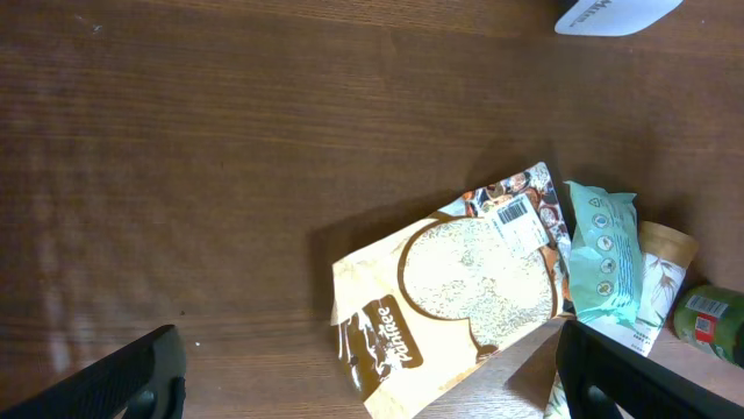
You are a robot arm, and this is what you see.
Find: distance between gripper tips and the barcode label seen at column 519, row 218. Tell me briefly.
Approximately 27.1 cm.
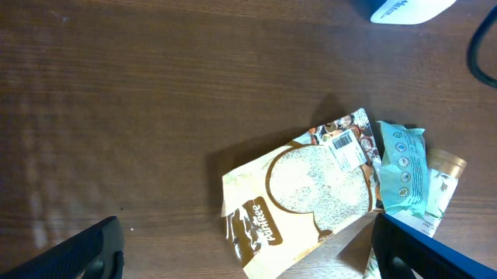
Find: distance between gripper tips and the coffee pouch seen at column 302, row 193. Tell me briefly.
Approximately 24.2 cm.
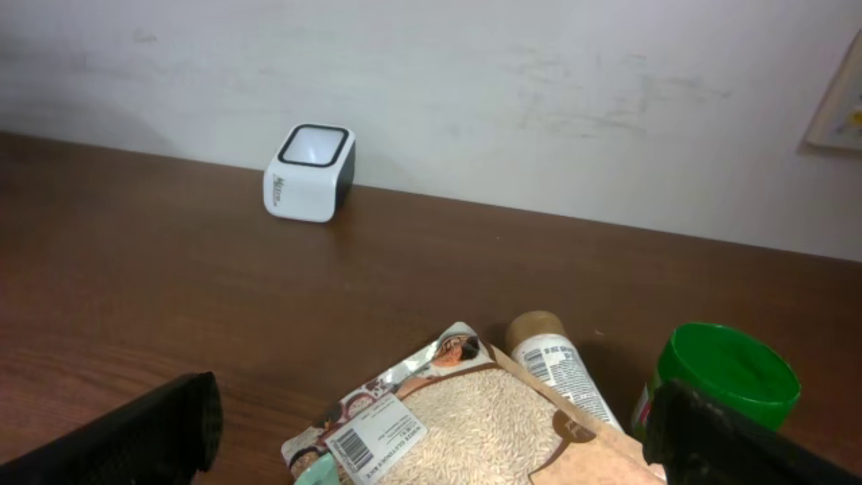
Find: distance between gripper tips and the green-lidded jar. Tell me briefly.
Approximately 22.1 cm.
